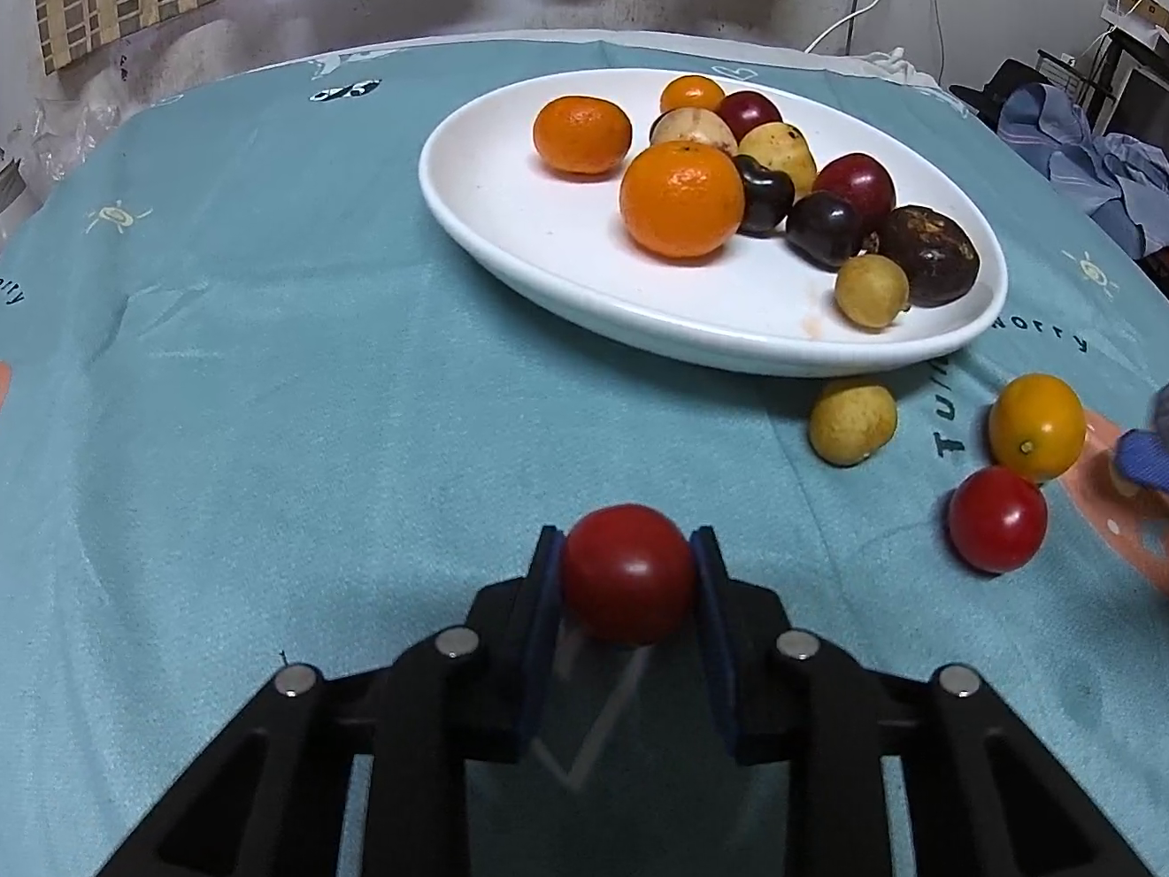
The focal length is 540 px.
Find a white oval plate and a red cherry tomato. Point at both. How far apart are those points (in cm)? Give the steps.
White oval plate: pixel (537, 231), depth ≈ 20.2 cm
Red cherry tomato: pixel (627, 573), depth ≈ 10.0 cm
Offset in the image plane ≈ 10.5 cm
Depth offset = 20.2 − 10.0 = 10.2 cm
Straight-line distance = √(offset in the image plane² + depth offset²) = √(10.5² + 10.2²) = 14.6 cm
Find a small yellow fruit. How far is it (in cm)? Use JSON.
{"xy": [853, 423], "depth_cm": 14.2}
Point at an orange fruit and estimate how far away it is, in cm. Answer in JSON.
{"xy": [1037, 426], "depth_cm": 13.6}
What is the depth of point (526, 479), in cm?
13.8
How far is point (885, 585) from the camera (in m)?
0.12
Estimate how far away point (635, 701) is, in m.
0.10
